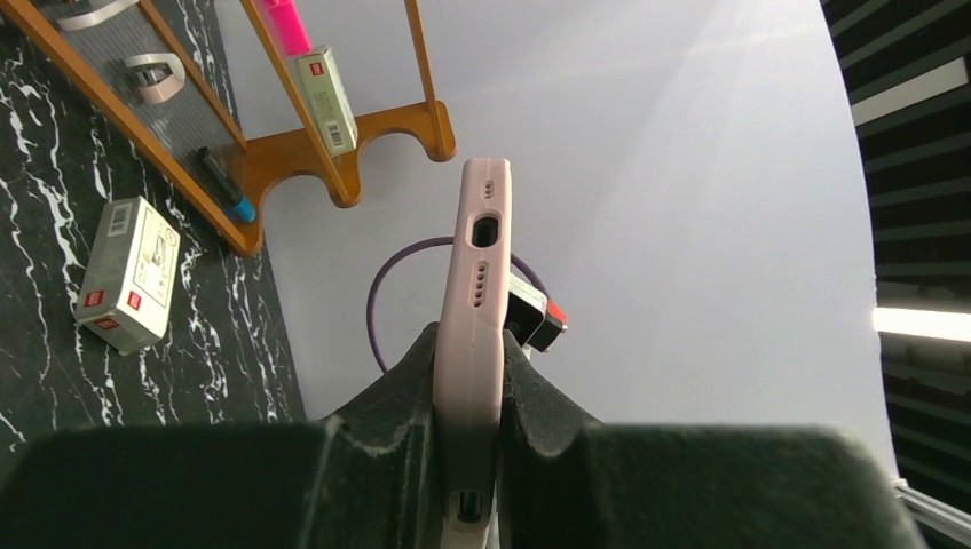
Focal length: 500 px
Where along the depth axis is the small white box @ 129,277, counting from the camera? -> approx. 36.7 cm
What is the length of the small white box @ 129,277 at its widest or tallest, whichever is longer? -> approx. 11.8 cm
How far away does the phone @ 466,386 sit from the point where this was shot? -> approx. 9.1 cm
